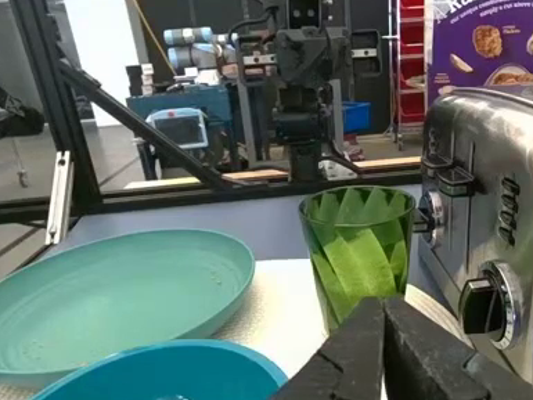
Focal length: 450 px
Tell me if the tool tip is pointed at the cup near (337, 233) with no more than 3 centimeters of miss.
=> No
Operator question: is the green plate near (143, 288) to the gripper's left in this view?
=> Yes
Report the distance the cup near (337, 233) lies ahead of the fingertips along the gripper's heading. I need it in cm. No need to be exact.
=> 19 centimeters
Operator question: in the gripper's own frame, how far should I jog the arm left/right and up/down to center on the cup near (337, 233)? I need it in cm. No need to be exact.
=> 1 centimeter to the left / 5 centimeters down
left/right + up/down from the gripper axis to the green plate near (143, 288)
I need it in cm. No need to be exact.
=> 21 centimeters to the left / 16 centimeters down
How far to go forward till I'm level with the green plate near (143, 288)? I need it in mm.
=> 317 millimeters
